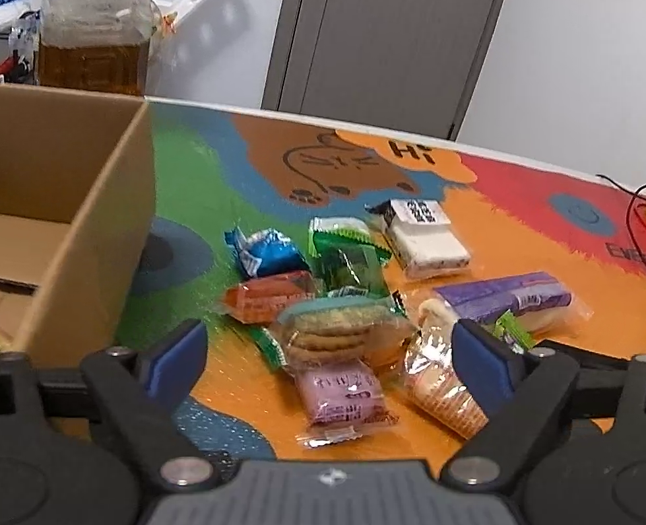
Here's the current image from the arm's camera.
How much is the distance from the surface at [468, 154] to the surface at [274, 5]?
Options: 1.417 metres | 0.899 metres
-> 1.417 metres
Estimate the distance between the camera and the surface at [177, 263].
Options: 0.309 metres | 0.157 metres | 0.611 metres
-> 0.309 metres
If I'm looking through this camera, how far away is the surface at [557, 331]?
Options: 0.205 metres | 0.339 metres
-> 0.339 metres
Which sits further from the lens, the surface at [187, 277] or the surface at [274, 5]?
Options: the surface at [187, 277] | the surface at [274, 5]
-> the surface at [274, 5]
